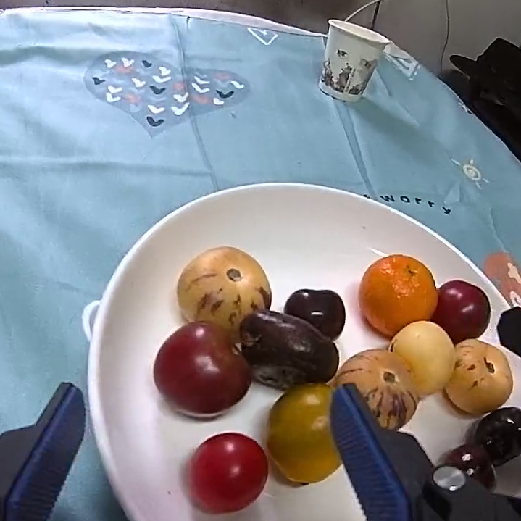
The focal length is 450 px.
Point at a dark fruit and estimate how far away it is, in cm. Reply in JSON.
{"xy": [320, 308], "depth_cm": 21.8}
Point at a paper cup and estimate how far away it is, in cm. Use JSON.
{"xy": [352, 56], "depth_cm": 42.8}
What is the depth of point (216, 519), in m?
0.162
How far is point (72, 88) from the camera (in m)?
0.378
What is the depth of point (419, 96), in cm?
52.3
